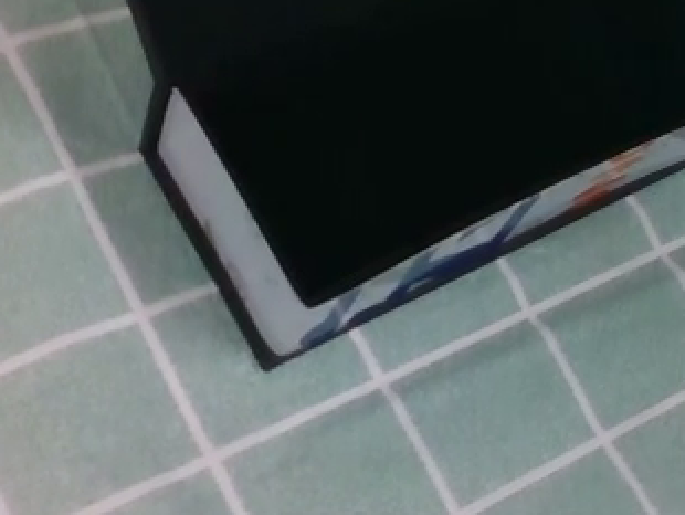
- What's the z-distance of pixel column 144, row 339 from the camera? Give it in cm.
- 32.7 centimeters
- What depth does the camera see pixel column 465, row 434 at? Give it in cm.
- 33.8 centimeters
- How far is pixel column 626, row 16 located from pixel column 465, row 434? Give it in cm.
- 11.8 centimeters
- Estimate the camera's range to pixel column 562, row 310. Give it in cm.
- 35.7 centimeters
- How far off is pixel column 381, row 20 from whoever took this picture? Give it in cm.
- 32.8 centimeters
